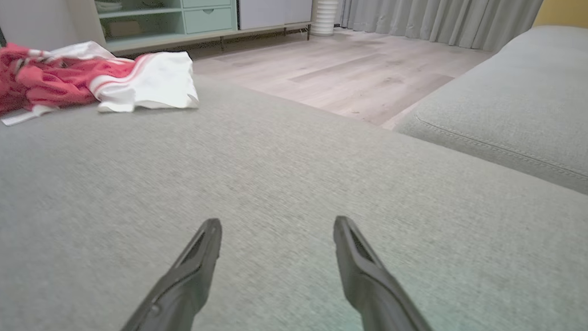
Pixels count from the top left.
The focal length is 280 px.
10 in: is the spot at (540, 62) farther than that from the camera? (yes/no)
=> yes
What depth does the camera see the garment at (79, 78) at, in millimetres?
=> 351 mm
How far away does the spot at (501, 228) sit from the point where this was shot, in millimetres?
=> 179 mm
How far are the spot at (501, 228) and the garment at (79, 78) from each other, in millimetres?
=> 464 mm
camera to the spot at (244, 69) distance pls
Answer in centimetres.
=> 197.2 cm
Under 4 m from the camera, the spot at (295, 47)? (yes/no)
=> yes
